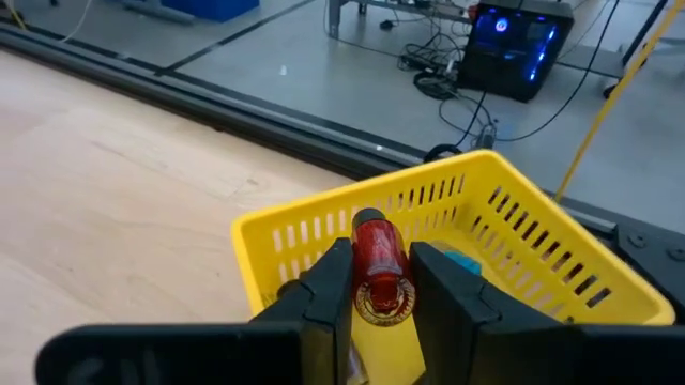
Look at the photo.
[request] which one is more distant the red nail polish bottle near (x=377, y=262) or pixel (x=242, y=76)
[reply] Farther: pixel (x=242, y=76)
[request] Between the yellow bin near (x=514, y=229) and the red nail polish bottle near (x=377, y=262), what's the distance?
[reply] Estimated: 0.13 meters.
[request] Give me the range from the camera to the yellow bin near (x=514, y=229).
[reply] It's about 0.19 meters away.
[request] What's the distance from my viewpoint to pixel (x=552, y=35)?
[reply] I'd estimate 1.85 meters.
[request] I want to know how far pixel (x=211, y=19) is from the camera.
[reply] It's 2.77 meters away.
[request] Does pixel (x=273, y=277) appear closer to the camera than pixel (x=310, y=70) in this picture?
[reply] Yes.
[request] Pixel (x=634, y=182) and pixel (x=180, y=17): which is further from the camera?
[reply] Farther: pixel (x=180, y=17)
